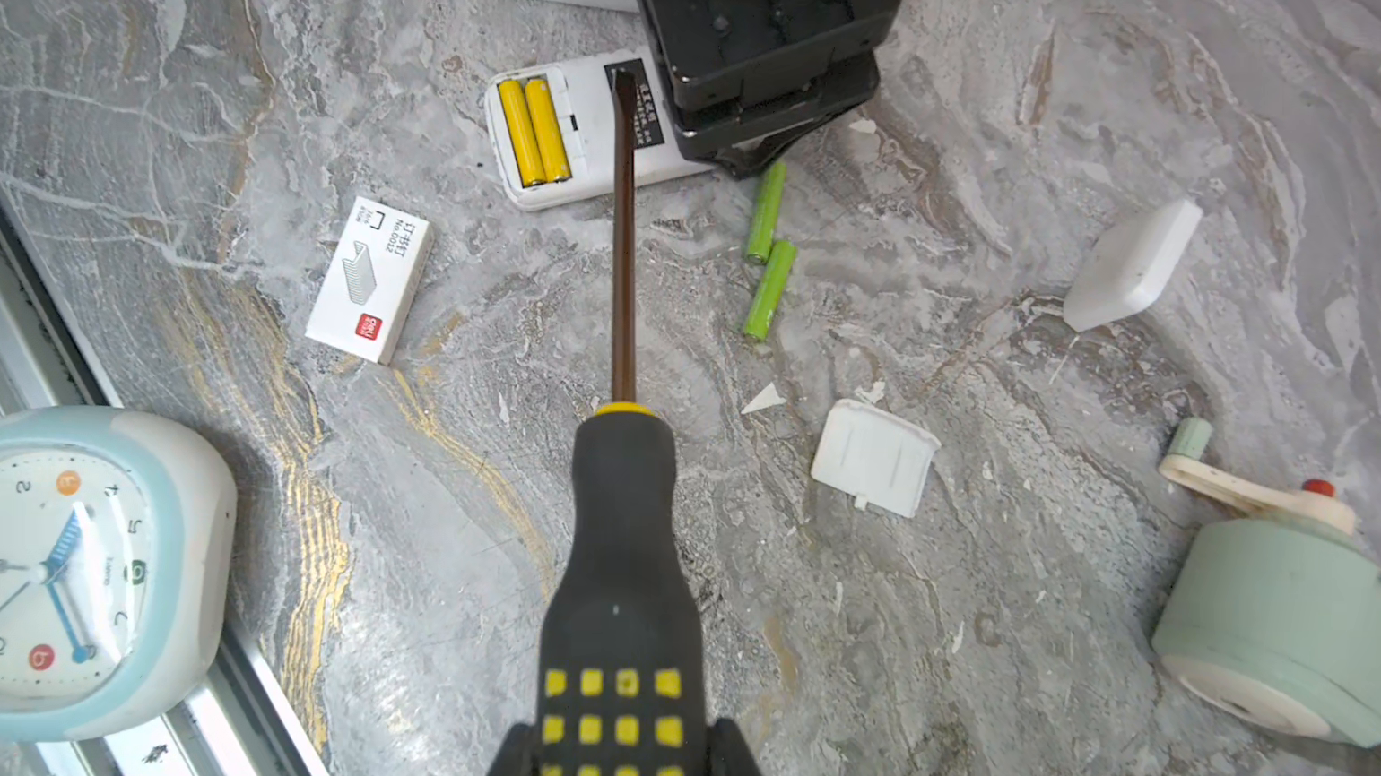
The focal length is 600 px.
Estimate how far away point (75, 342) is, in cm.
24.1
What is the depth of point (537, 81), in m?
0.255
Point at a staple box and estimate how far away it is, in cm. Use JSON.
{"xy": [368, 280], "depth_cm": 23.6}
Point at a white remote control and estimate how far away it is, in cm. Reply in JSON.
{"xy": [597, 137], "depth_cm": 25.2}
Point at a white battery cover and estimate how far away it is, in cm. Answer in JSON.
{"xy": [874, 458], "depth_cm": 26.0}
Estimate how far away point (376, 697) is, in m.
0.232
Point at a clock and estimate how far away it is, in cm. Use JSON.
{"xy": [49, 570], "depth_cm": 20.0}
